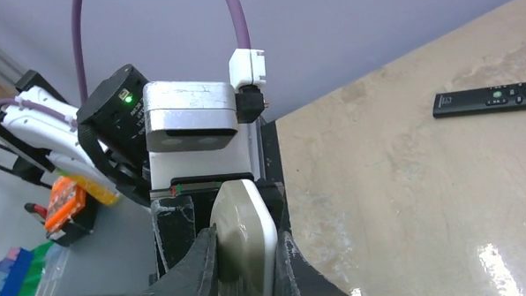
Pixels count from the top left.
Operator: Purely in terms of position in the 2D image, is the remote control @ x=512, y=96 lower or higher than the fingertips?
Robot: higher
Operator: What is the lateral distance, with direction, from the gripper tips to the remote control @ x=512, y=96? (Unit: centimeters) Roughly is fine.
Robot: right: 31
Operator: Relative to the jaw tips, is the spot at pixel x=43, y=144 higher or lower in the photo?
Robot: higher
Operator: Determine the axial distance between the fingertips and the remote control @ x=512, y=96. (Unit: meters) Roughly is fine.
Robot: 0.27
